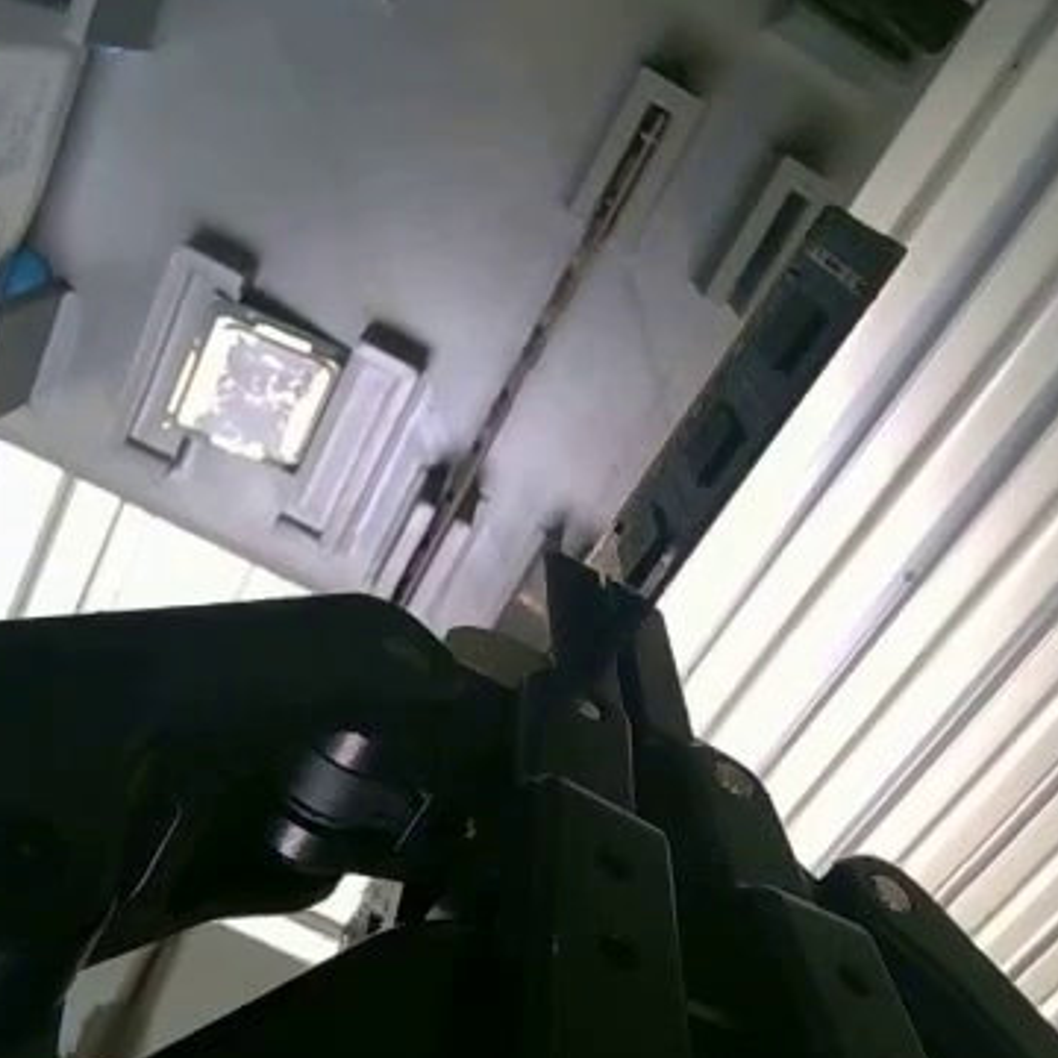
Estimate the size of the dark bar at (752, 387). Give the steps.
Physical size ≈ 5.3 cm
Edge pixels: (617, 577), (866, 228)
Size in pixels = sqrt((866 - 617)^2 + (577 - 228)^2) = 429 px
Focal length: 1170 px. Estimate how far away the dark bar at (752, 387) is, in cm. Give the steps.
Distance = focal length * physical size / size in pixels = 1170 * 5.3 / 429 = 14.5 cm
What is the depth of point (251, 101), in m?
0.27
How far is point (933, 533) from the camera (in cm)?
31.8
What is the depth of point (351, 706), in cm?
10.4
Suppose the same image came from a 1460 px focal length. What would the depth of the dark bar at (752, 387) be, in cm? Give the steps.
Distance = focal length * physical size / size in pixels = 1460 * 5.3 / 429 = 18.0 cm
